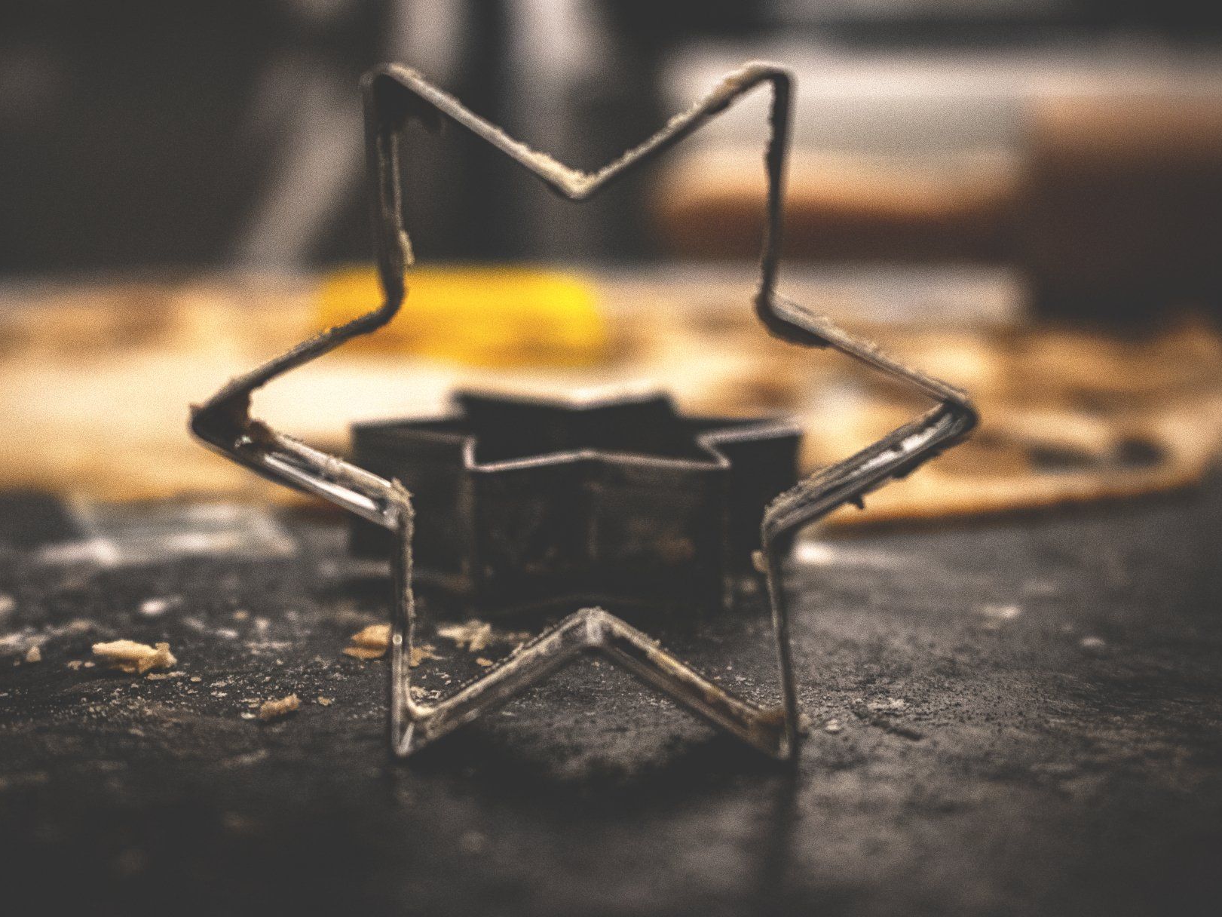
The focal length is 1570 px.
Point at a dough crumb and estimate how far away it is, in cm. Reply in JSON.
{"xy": [379, 645], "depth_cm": 16.3}
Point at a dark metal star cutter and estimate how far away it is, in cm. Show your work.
Position in the image: (395, 504)
Edge pixels: (355, 318), (789, 538)
Span in the image = √((789 - 355)² + (538 - 318)²) = 487 px
Real span ≈ 4.3 cm
Distance = focal length · real span / span in the image = 1570 · 4.3 / 487 = 13.9 cm
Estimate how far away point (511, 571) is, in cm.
17.0
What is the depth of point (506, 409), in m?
0.192
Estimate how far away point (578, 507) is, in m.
0.171
